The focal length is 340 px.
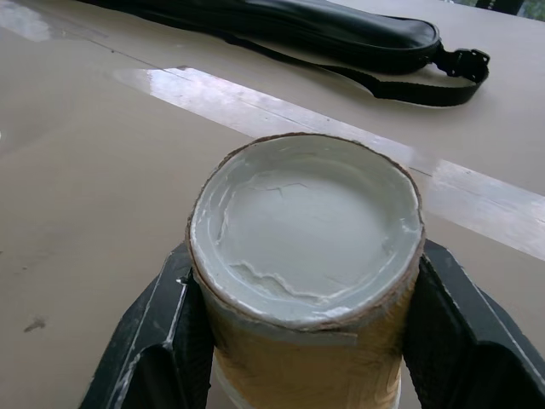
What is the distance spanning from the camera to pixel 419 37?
0.999ft

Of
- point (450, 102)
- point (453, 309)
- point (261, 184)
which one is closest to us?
point (453, 309)

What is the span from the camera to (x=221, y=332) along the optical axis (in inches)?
2.78

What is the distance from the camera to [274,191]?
81mm

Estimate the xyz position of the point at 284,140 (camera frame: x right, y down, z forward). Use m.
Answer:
(0.004, -0.016, 0.084)

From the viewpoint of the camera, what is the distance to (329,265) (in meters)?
0.07

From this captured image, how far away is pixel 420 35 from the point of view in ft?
1.00

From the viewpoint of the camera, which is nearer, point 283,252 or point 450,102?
point 283,252

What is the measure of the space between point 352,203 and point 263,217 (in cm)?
2.1

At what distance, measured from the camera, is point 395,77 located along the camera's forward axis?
0.31 metres

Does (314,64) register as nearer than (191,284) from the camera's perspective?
No

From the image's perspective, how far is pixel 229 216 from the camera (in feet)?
0.25

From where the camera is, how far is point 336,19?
31.6 cm

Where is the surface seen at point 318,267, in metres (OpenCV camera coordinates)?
(0.010, 0.013, 0.068)

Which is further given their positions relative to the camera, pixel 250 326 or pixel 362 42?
pixel 362 42

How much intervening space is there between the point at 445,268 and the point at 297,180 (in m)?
0.04

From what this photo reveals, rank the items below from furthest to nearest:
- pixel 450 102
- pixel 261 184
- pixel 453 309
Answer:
pixel 450 102, pixel 261 184, pixel 453 309

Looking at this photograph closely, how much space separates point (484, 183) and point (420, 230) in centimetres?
17.8

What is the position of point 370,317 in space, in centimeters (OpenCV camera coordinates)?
(1.8, 2.0, 6.1)

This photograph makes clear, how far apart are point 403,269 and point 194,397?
0.05 metres

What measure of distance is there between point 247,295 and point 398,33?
1.055 feet

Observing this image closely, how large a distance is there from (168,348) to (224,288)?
0.046 feet

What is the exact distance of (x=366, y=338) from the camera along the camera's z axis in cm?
6.4
